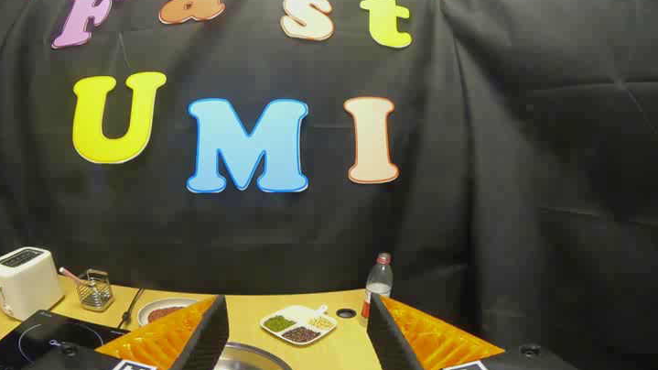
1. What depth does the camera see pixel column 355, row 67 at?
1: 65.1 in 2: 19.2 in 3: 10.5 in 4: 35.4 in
4
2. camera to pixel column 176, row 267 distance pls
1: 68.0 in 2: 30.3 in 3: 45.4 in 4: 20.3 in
2
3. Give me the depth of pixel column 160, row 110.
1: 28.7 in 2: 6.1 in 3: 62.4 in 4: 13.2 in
1
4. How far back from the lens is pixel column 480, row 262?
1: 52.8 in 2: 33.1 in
2
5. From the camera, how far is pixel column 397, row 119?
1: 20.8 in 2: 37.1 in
2
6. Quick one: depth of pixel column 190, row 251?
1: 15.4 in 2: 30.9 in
2
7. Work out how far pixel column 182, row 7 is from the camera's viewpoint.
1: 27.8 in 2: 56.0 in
1
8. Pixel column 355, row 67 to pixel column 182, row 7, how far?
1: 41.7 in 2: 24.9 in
2
